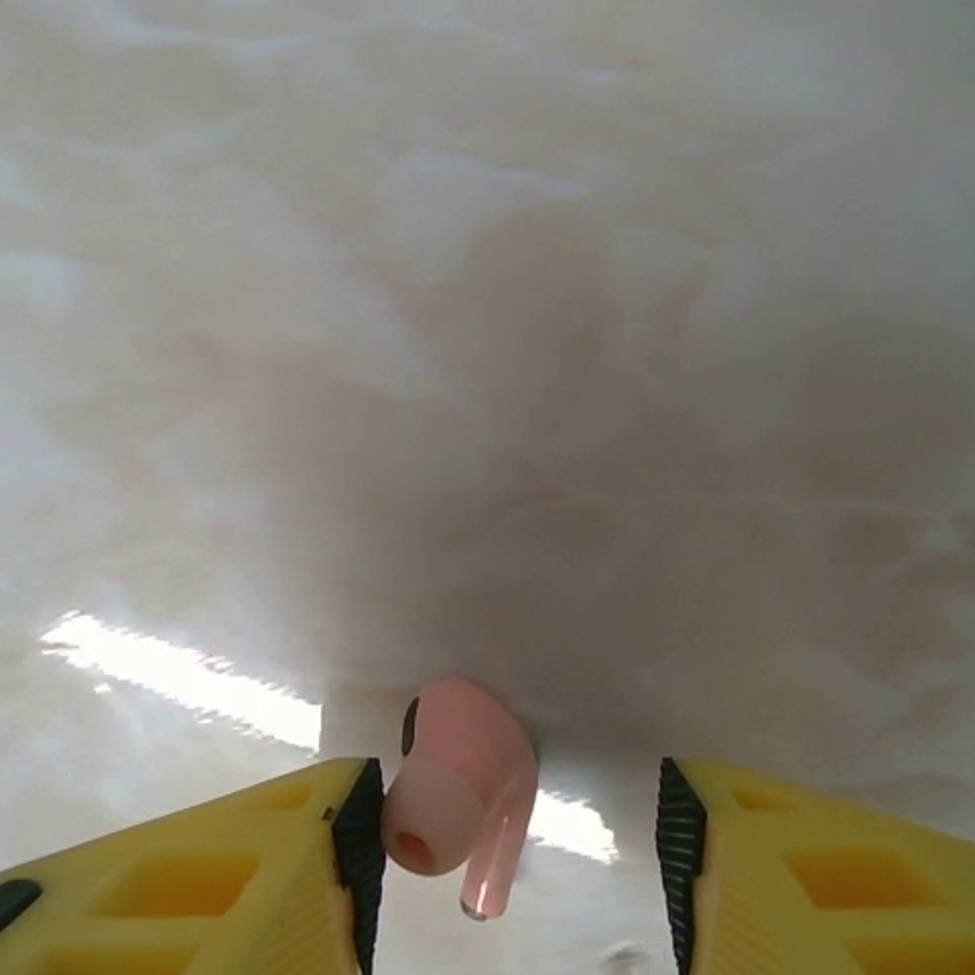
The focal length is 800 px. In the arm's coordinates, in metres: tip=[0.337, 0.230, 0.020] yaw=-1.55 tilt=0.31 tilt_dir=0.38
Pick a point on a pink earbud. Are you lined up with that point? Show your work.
Pink earbud: at (460, 781)
Going straight down, the gripper lands at: (528, 772)
Offset right in the image: about -0.007 m
Offset up in the image: about 0.002 m
Image right, in the arm's axes = (cos(yaw), sin(yaw)) = (cos(-1.55), sin(-1.55)) = (0.021, -1.000)
Image up, in the arm's axes = (-sin(yaw), cos(yaw)) = (1.000, 0.021)
Move = offset right * image right + offset up * image up = -0.007 * (0.021, -1.000) + 0.002 * (1.000, 0.021) = (0.002, 0.007) m
New position = tip + move = (0.337, 0.230) + (0.002, 0.007) = (0.339, 0.237) m
Distance to move = sqrt(0.002^2 + 0.007^2) = 0.007 m
Lined up (within 0.02 m)? 0.007 < 0.02, so yes
